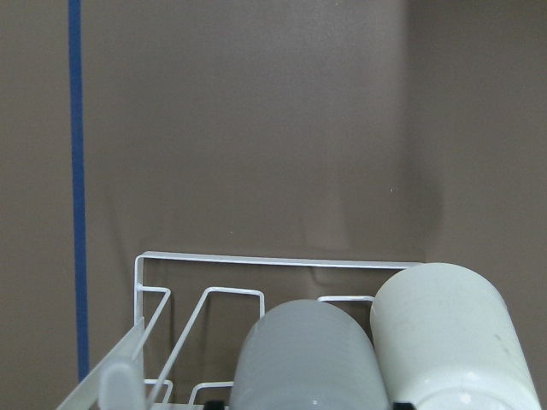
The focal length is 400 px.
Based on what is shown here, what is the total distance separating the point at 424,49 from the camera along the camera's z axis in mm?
296

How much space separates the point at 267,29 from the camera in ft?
0.984

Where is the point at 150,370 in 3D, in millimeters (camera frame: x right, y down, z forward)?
(-102, 138, 326)

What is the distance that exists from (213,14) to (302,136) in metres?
0.115

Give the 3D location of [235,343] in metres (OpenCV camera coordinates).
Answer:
(-0.032, 0.114, 0.322)

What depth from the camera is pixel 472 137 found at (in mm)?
301

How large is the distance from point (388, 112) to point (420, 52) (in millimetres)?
50

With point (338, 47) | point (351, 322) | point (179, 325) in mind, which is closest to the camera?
point (351, 322)

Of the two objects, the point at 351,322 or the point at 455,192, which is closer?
the point at 351,322

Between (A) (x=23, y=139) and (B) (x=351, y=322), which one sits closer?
(B) (x=351, y=322)

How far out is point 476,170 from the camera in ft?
0.993

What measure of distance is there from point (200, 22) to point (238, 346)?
0.257m

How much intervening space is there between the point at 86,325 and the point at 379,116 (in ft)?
0.959

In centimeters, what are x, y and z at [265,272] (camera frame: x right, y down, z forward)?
(-0.7, 5.5, 31.6)

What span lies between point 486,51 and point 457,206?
0.117 m

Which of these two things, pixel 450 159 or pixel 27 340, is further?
pixel 27 340

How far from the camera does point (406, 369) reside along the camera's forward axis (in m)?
0.171

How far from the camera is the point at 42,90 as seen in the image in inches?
12.29

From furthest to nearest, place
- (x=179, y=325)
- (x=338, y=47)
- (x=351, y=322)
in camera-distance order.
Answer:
(x=179, y=325) > (x=338, y=47) > (x=351, y=322)

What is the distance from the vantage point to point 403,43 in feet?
0.972

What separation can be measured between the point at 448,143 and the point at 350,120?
76 millimetres

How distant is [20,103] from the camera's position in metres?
0.314

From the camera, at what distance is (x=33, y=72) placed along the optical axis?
311 millimetres
